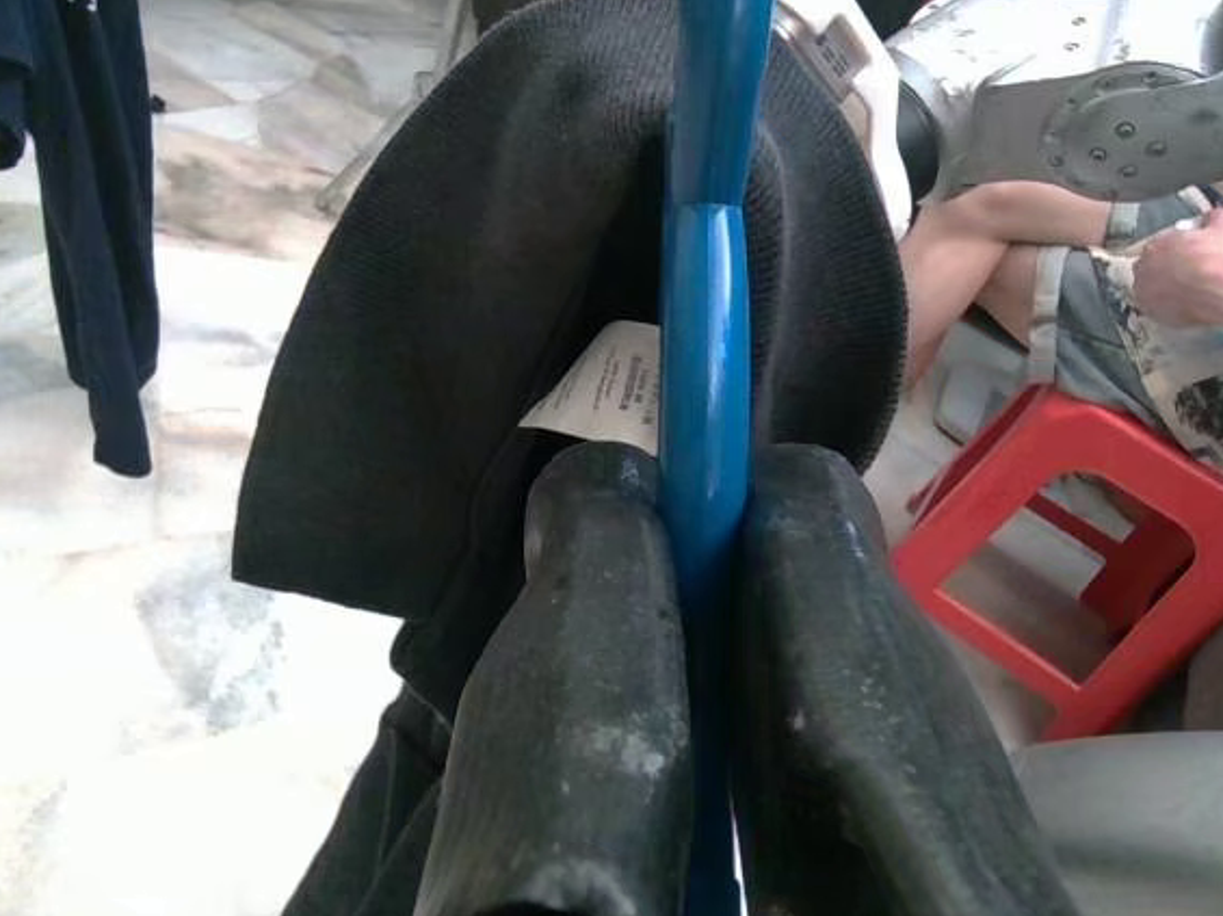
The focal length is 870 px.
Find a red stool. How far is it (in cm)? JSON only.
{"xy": [1211, 525], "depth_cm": 91.5}
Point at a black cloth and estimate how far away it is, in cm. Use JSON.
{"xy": [37, 9], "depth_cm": 64.9}
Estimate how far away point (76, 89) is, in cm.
71.0
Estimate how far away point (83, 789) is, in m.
0.793
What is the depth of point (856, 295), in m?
0.137
